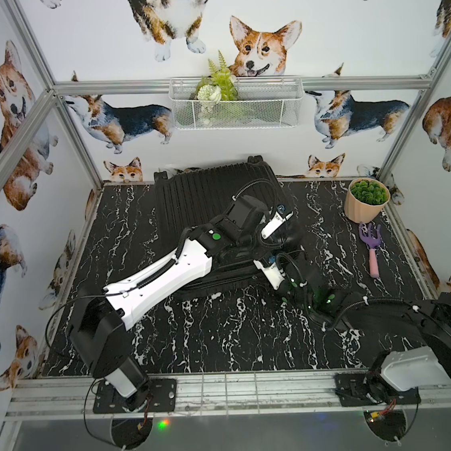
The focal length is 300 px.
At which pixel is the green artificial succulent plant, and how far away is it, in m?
(366, 191), 1.049 m
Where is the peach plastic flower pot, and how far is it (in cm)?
(366, 196), 103.7 cm
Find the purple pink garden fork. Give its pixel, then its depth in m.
(371, 239), 1.066 m
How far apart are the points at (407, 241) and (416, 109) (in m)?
0.470
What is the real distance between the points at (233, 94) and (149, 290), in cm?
63.5
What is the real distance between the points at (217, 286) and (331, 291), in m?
0.321
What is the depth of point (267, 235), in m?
0.689
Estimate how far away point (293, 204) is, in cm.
116.5
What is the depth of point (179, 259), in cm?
51.5
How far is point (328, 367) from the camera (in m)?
0.796
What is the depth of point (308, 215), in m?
1.126
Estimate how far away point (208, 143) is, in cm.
116.0
